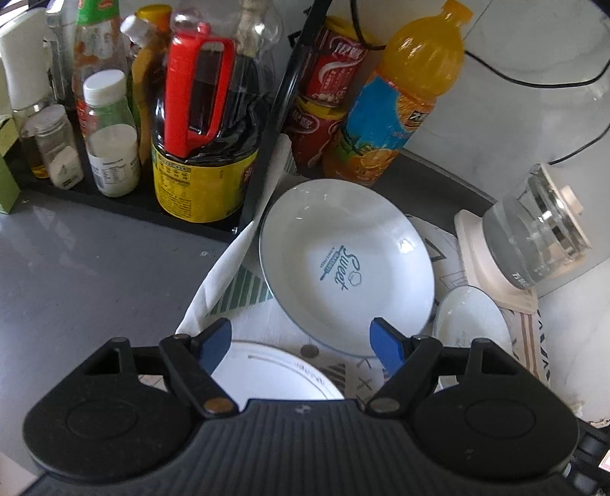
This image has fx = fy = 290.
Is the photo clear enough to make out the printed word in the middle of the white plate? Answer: Yes, the image is sharp enough there for the word to be read.
Please identify which of the spot at pixel (188, 194) and the spot at pixel (245, 100) is nearest the camera. Answer: The spot at pixel (245, 100)
Tell me which of the spot at pixel (101, 245) and the spot at pixel (382, 287) is more distant from the lens. Answer: The spot at pixel (382, 287)
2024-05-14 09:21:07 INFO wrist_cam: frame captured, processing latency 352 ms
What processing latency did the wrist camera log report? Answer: The log reported a processing latency of 352 ms.
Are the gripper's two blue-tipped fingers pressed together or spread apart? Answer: They are spread apart.
Camera-wise, the spot at pixel (302, 393) or the spot at pixel (315, 330), which is closer? Answer: The spot at pixel (302, 393)
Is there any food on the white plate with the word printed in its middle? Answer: No, it's empty.
Tell me the distance between the camera and the point at (275, 378). Answer: 0.219 m
